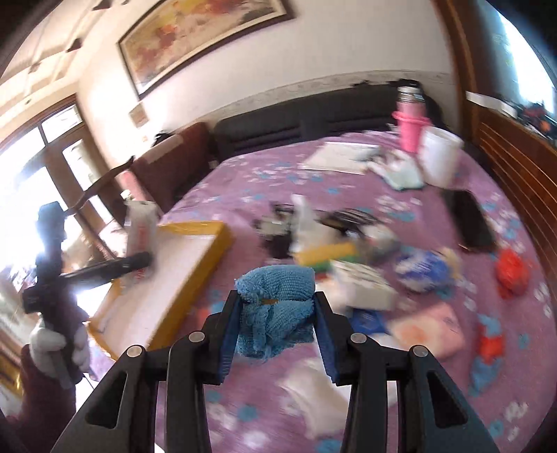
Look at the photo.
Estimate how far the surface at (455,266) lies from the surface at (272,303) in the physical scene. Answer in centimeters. 23.2 centimeters
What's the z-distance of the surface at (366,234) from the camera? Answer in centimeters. 26.9 centimeters
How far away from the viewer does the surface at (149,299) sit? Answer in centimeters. 35.7 centimeters
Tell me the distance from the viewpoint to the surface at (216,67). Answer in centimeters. 139.8 centimeters
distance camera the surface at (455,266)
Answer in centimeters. 18.9 centimeters
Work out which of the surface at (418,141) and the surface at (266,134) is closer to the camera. the surface at (418,141)
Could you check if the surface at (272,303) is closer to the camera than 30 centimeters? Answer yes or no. yes
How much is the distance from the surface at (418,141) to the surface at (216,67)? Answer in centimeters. 185.3 centimeters
